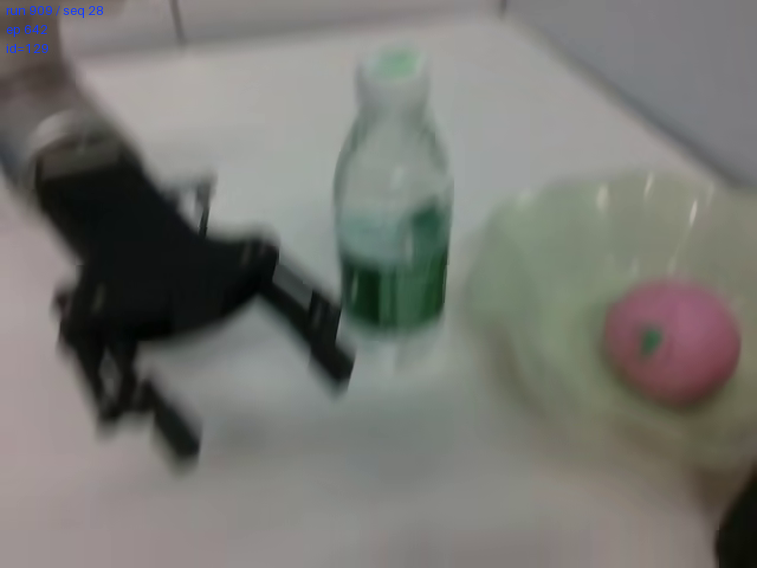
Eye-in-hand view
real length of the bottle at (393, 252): 141 mm
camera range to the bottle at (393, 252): 343 mm
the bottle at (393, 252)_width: 58 mm
